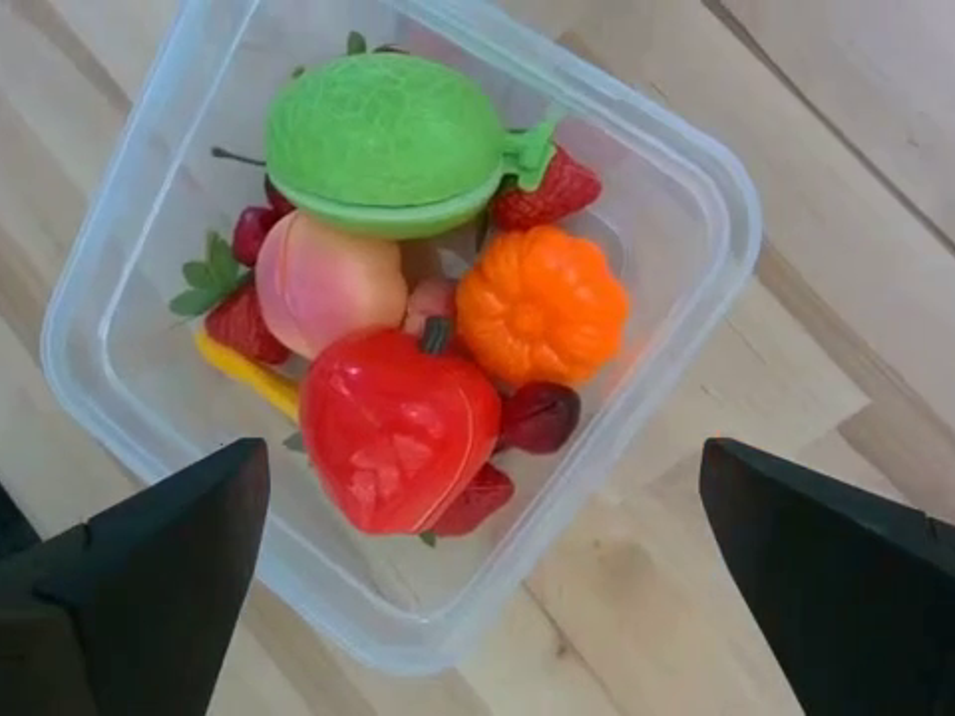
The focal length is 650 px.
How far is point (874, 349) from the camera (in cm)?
20.0
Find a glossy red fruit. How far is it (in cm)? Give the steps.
Location: (257, 217)
Edges: (237, 259), (264, 207)
Size in the image = √((264 - 237)² + (259 - 207)²) = 59 px
True size ≈ 2.1 cm
Distance from the camera = focal length × true size / size in the image = 650 × 2.1 / 59 = 23.1 cm
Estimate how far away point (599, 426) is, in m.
0.163
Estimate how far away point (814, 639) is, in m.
0.082
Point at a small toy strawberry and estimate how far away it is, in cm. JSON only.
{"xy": [217, 295], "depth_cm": 23.9}
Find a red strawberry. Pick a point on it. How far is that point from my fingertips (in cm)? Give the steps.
Where the fingertips would meet: pixel (506, 466), depth ≈ 10.9 cm
Red strawberry: pixel (568, 191), depth ≈ 19.7 cm
Ahead = object depth - fingertip depth = 19.7 - 10.9 = 8.8 cm
Right of the fingertips ≈ 2.7 cm
Down from the fingertips ≈ -6.8 cm
Total distance = √(ahead² + right² + down²) = √(8.8² + 2.7² + (-6.8)²) = 11.4 cm
